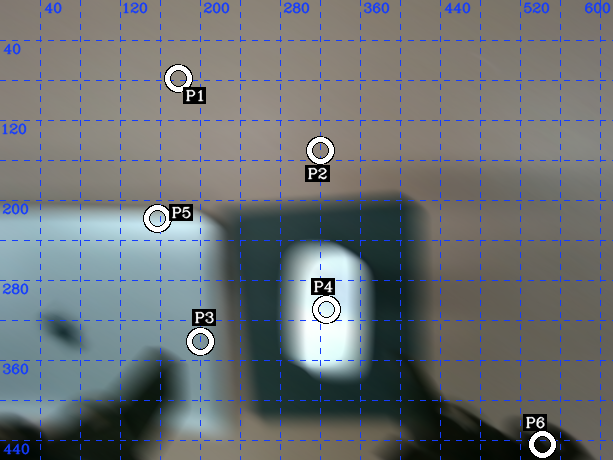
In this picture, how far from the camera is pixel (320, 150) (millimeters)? 302 mm
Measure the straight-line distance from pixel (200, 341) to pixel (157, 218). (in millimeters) 116 mm
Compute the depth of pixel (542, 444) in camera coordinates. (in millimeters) 92 mm
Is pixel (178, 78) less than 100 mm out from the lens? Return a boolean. False
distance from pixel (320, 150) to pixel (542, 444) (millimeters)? 247 mm
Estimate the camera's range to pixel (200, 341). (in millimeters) 336 mm
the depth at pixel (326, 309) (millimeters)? 312 mm
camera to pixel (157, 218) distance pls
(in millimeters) 315 mm
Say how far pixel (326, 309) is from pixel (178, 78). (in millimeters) 225 mm
